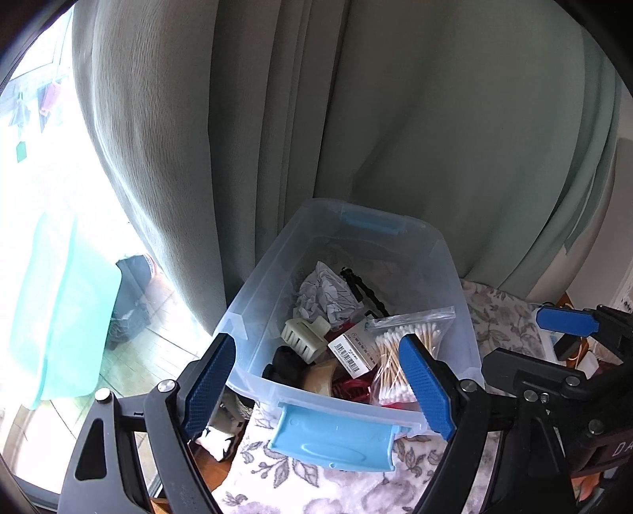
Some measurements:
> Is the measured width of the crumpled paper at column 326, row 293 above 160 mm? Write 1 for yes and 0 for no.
0
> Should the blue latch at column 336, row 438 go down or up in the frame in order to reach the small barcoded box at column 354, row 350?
Up.
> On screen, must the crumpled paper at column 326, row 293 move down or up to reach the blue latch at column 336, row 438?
Down.
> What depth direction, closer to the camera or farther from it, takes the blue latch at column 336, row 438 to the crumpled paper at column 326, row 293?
Farther.
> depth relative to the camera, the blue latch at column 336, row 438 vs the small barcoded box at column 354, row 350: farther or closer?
Closer.
